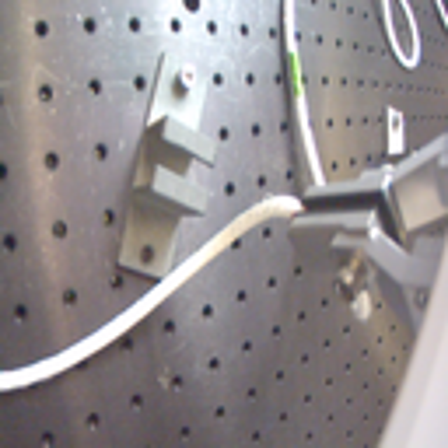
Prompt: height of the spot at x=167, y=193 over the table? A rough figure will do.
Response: 3 centimetres.

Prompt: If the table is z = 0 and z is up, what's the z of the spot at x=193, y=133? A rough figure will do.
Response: 3 centimetres.

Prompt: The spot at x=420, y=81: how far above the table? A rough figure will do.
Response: 0 centimetres.

